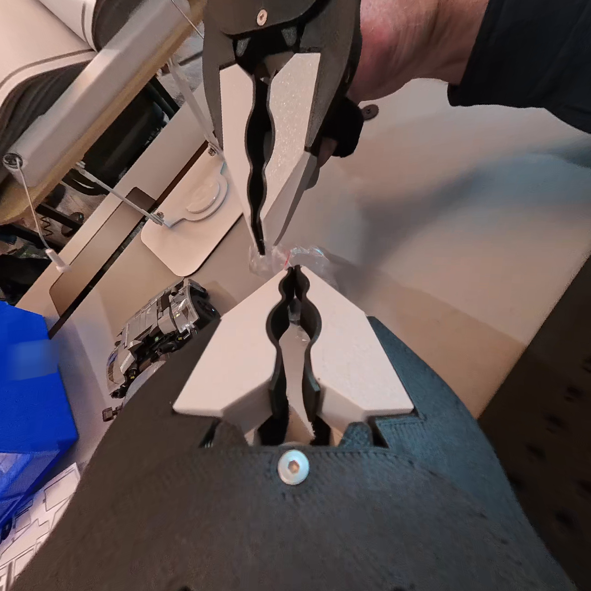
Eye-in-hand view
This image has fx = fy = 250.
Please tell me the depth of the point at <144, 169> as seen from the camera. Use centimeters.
Roughly 48.8 centimeters.
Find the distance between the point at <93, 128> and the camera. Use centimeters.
Somewhere near 22.3 centimeters.
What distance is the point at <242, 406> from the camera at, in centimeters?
It's roughly 6.5 centimeters from the lens.
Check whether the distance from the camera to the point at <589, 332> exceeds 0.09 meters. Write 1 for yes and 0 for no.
1
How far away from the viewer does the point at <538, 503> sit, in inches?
About 5.4 inches from the camera.
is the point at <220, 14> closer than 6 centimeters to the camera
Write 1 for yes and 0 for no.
0
